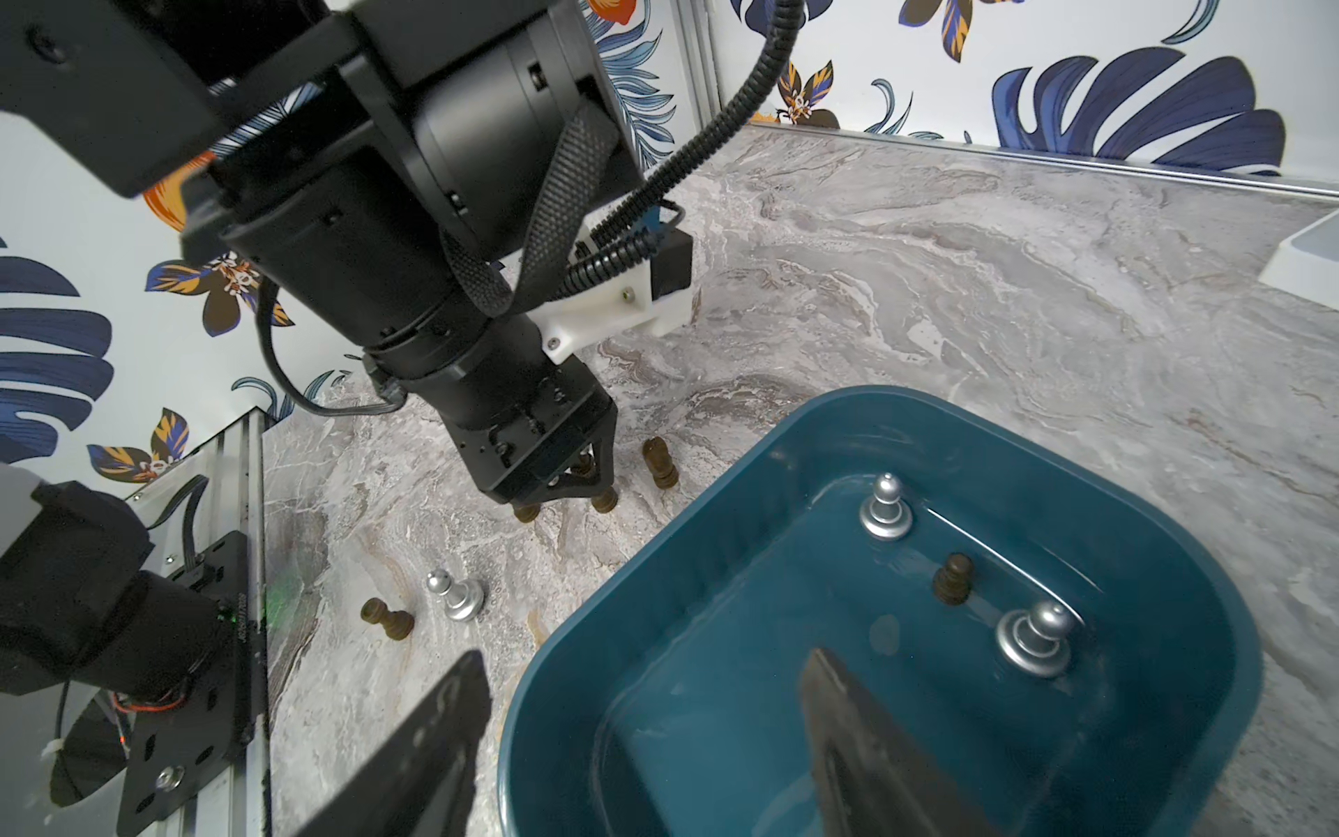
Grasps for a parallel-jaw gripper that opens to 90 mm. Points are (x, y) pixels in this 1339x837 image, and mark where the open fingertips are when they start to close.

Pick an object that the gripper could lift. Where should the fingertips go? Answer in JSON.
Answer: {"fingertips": [[920, 560], [988, 604]]}

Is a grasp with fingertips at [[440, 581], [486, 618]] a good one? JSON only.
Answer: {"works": true}

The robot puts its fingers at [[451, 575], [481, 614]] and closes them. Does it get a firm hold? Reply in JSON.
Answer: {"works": true}

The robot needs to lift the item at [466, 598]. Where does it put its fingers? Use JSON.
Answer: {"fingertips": [[424, 624], [497, 598]]}

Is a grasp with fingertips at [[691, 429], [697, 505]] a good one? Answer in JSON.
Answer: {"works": false, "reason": "slips"}

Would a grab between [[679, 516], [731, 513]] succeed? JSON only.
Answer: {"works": false, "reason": "misses"}

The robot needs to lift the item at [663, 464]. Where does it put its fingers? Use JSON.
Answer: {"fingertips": [[638, 483], [689, 458]]}

